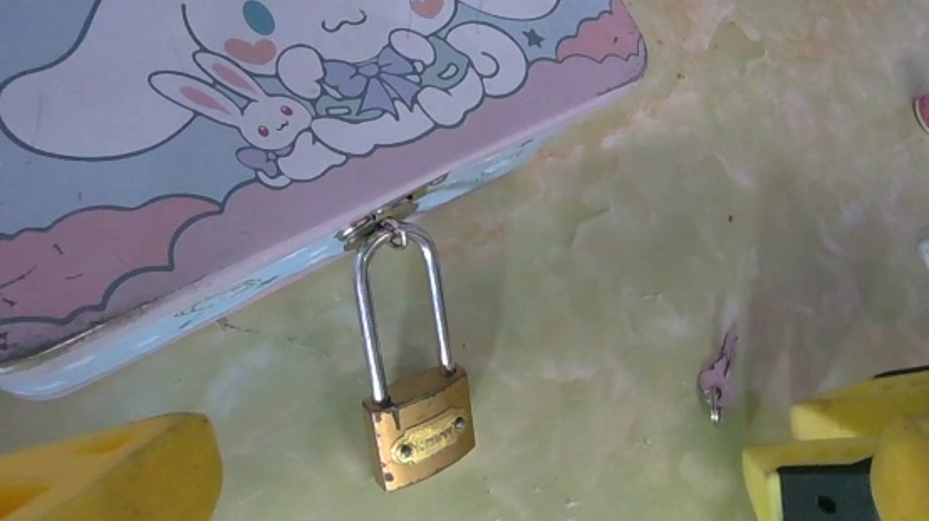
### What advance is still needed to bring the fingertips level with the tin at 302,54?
6.6cm in the pointing direction.

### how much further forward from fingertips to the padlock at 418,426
5.7cm from the fingertips.

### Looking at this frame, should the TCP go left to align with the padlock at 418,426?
Yep.

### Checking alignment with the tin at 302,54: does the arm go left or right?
Should be left.

